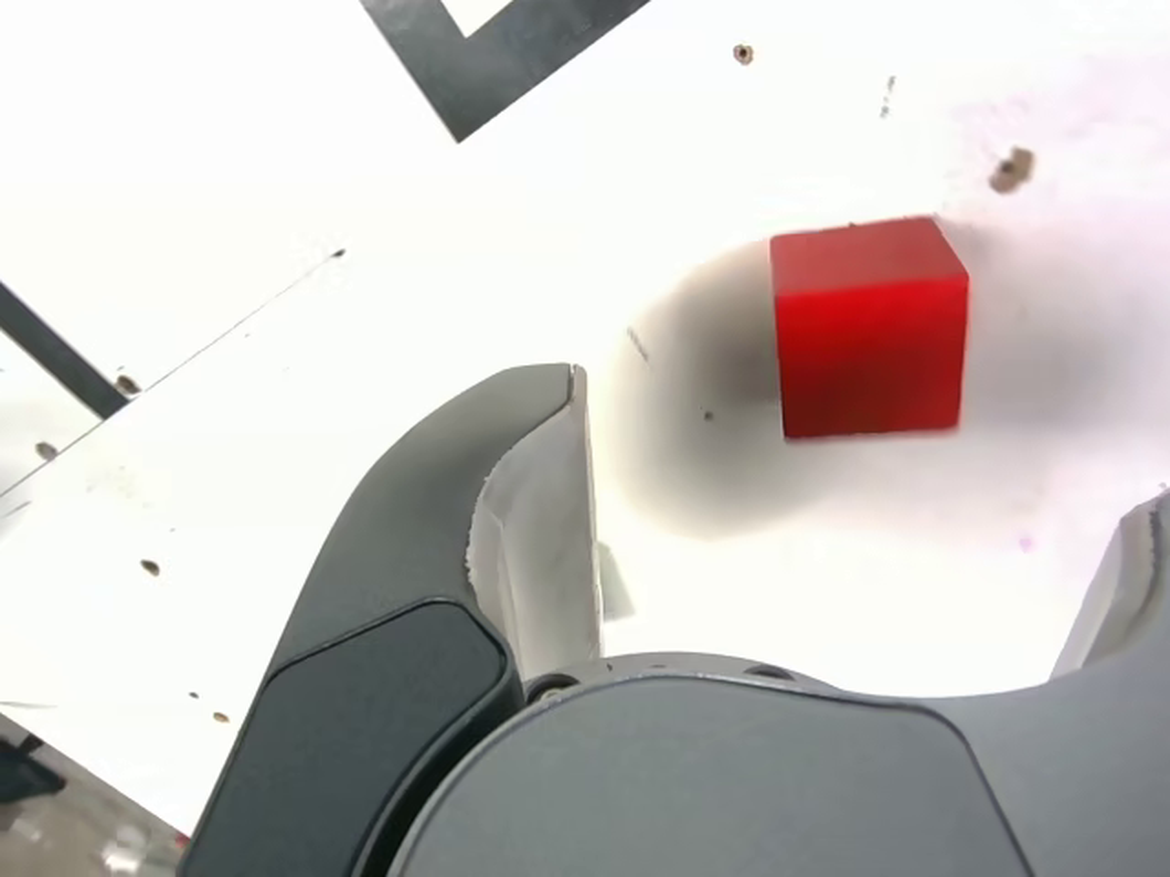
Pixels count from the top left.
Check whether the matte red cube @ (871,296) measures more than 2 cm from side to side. yes
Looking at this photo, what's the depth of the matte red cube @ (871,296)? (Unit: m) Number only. 0.147
